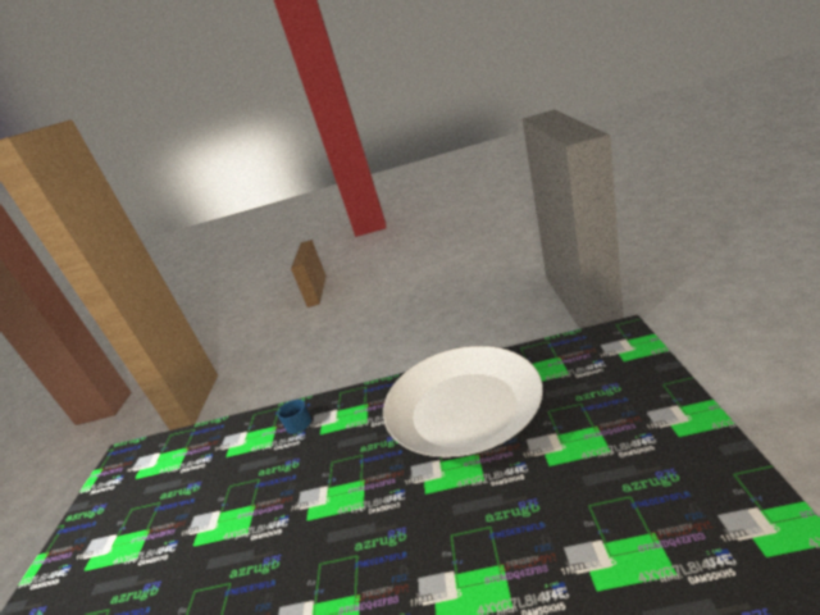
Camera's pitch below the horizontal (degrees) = 28
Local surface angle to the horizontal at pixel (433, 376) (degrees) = 31
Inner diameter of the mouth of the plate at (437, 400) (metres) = 0.271
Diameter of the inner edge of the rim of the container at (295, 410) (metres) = 0.049
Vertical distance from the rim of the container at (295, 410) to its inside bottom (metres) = 0.030
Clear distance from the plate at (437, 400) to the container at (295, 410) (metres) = 0.164
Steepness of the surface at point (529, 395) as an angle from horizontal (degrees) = 33
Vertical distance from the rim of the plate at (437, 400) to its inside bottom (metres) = 0.030
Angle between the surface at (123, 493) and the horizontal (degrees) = 0
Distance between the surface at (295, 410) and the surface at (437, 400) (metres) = 0.286
